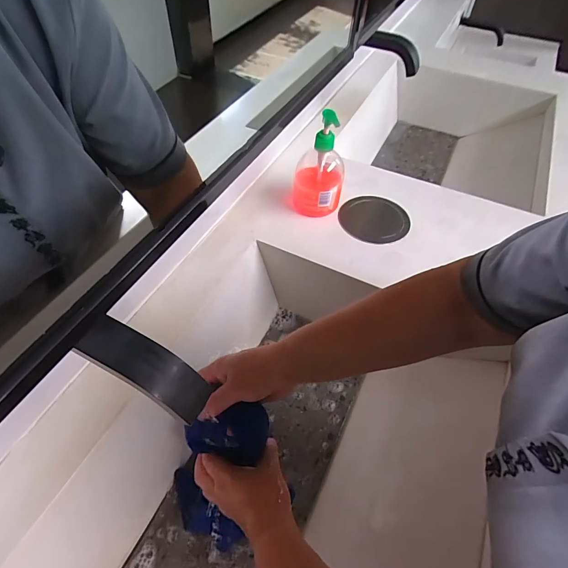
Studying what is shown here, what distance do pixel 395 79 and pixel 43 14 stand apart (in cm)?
92.2

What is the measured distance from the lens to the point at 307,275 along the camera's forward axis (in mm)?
614

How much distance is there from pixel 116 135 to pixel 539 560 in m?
0.471

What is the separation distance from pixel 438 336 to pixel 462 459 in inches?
9.19

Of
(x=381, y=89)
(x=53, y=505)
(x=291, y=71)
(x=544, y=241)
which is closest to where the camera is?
(x=544, y=241)

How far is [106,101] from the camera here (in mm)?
350

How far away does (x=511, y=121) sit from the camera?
107.3cm

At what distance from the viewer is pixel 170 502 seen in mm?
492

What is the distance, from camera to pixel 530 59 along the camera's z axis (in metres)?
1.675

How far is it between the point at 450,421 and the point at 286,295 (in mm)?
342

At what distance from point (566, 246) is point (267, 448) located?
1.118ft

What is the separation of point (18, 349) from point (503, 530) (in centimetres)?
57.7

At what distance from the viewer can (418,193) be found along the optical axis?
27.58 inches

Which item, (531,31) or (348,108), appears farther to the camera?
(531,31)

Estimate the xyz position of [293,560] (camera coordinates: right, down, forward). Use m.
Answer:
(0.008, 0.241, 0.296)

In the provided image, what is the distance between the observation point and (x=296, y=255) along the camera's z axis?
0.591 m

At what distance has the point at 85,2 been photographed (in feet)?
1.034

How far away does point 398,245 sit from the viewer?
612 millimetres

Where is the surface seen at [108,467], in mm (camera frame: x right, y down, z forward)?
(-224, 234, 433)

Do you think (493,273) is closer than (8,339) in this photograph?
Yes

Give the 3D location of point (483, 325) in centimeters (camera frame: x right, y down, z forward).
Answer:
(18.8, 4.0, 33.9)

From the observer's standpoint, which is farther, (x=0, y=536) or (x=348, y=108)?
(x=348, y=108)

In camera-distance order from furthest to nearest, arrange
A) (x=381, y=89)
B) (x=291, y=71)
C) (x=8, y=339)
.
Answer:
(x=291, y=71)
(x=381, y=89)
(x=8, y=339)
